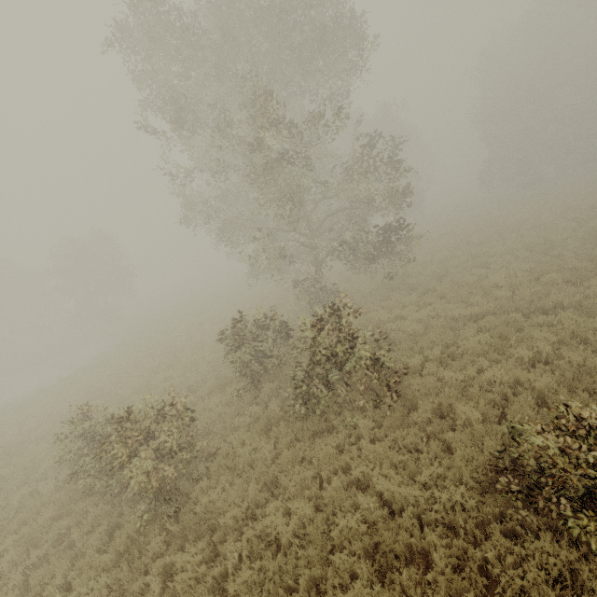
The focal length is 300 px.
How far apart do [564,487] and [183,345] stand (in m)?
18.9

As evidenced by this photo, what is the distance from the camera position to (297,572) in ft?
16.4

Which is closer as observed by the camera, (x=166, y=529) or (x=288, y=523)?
(x=288, y=523)

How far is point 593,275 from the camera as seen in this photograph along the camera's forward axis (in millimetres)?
10664

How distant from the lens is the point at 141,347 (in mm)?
21594

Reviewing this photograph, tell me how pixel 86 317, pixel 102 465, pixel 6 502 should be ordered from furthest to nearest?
pixel 86 317 > pixel 6 502 > pixel 102 465

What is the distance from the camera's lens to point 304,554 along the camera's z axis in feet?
16.0

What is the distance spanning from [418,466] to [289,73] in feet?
52.9

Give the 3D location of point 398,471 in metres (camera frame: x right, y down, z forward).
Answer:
(2.03, 3.51, 6.05)

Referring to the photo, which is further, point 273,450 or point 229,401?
point 229,401

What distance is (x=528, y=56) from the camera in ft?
105

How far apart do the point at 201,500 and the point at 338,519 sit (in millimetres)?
3131

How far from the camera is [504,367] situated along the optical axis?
7867mm

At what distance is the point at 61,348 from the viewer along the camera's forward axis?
33500 mm

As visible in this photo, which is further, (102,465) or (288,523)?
(102,465)

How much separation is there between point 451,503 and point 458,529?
400mm

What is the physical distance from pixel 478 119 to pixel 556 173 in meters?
12.3

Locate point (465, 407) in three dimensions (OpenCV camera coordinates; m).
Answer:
(3.74, 2.44, 6.71)

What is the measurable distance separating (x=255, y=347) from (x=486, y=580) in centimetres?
822

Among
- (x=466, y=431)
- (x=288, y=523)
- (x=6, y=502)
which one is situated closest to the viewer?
(x=288, y=523)

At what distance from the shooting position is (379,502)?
5.63 meters

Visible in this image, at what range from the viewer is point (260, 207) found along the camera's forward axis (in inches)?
531
